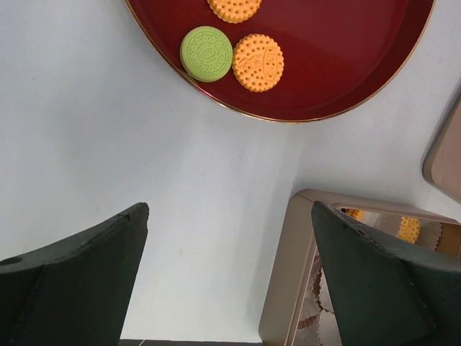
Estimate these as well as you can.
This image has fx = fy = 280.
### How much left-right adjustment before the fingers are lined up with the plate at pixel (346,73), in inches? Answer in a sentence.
The off-center distance of the plate at pixel (346,73) from the gripper centerline is 4.5 inches right.

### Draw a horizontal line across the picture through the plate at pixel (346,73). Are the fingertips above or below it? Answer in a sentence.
In the picture, the fingertips are below the plate at pixel (346,73).

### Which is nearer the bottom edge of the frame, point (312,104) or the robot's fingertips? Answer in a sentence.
The robot's fingertips are closer to the bottom edge than point (312,104).

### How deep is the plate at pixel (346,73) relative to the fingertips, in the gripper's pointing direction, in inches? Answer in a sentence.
Projected onto the approach axis, the distance from the fingertips to the plate at pixel (346,73) comes to 6.9 inches.

